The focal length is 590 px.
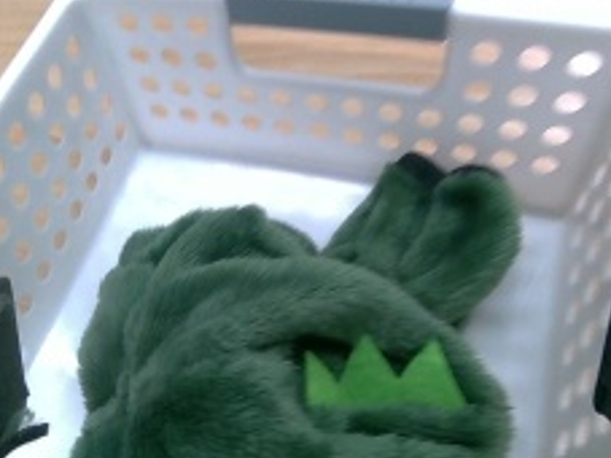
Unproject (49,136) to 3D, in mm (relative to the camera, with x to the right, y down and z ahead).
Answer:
(-96, -35, 216)

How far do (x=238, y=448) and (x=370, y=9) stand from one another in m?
0.147

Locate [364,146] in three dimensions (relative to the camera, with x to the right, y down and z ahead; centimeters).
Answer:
(2.4, -3.3, 24.6)

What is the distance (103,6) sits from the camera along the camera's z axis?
21.9 cm

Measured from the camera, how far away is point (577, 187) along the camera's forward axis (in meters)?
0.226

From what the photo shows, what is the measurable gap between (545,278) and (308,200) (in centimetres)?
9.9

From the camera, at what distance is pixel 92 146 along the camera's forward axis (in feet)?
0.792

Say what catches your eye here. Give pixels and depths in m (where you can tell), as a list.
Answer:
- grey handle [337, 6]: 0.202 m
- green plush toy [270, 386]
- white perforated basket [98, 117]: 0.241 m

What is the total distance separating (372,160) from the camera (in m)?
0.250

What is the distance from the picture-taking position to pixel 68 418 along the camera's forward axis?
211 millimetres

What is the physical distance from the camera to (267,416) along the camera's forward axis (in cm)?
12.0

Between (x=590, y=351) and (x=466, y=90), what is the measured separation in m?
0.096

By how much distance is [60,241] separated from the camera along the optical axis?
229 millimetres

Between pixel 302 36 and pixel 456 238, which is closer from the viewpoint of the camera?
pixel 456 238

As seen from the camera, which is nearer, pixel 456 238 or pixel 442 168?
pixel 456 238

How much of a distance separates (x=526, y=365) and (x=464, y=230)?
52 millimetres

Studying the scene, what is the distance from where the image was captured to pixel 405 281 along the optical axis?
20.9 cm

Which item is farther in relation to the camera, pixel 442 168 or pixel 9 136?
pixel 442 168
